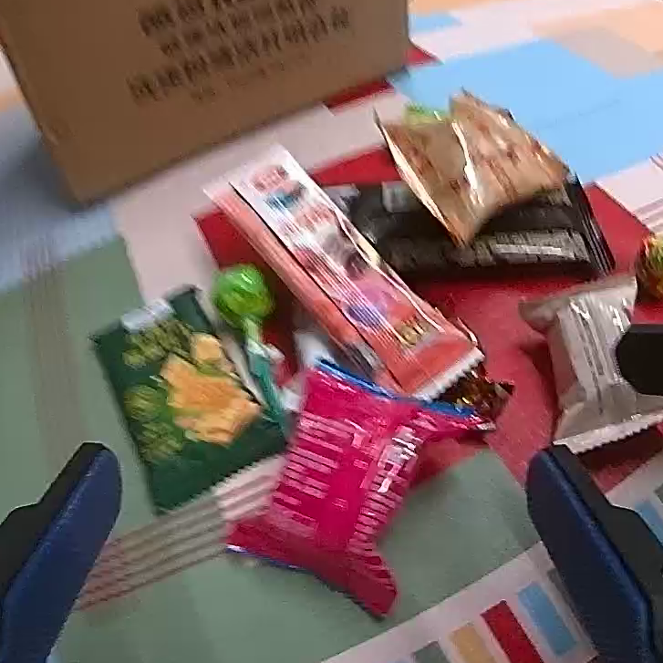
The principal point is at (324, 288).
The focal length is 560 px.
1. Provide the 3D position vector of the green lollipop in the camera's frame, axes x right, y down, z forward, in cm.
(14.0, -1.5, 20.1)
